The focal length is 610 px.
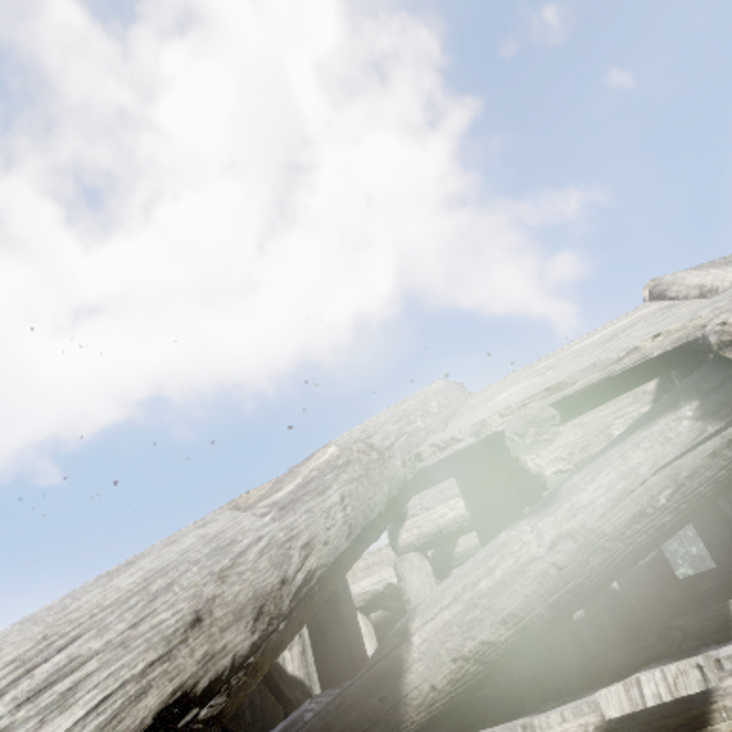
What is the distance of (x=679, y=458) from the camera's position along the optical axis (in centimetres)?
312

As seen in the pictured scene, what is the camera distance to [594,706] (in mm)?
2919

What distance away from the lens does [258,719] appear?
8.06 metres

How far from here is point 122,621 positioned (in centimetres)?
145

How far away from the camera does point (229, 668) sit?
1.58 meters

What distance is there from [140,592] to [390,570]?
10115 mm

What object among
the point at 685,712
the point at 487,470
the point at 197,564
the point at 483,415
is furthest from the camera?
the point at 487,470

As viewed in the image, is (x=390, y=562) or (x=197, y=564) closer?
(x=197, y=564)

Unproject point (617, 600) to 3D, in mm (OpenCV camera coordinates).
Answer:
(3074, 2880, 7148)

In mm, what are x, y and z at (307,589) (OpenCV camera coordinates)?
(-193, 762, 2043)

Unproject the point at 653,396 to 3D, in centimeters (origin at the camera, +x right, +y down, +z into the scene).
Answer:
(378, 43, 772)

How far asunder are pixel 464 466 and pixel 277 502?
12.2 feet

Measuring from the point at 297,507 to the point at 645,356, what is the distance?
6.63 ft

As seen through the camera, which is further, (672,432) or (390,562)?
(390,562)

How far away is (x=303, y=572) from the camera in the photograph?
6.72ft

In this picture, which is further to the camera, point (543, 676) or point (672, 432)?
point (543, 676)

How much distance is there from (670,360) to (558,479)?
297 centimetres

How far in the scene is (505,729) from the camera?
307 centimetres

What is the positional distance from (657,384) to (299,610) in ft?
23.1

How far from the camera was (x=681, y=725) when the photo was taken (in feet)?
8.91

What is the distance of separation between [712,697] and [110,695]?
2.71 meters

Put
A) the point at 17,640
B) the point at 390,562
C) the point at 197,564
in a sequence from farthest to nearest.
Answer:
the point at 390,562
the point at 197,564
the point at 17,640

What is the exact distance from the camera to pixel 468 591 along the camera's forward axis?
3361mm
